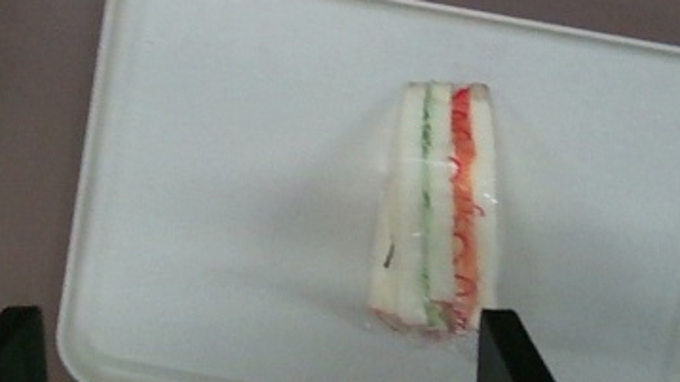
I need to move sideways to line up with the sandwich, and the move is seven centimetres right.
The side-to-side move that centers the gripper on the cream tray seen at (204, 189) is six centimetres left.
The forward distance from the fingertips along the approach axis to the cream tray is twenty-seven centimetres.
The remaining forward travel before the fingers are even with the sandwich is twenty centimetres.
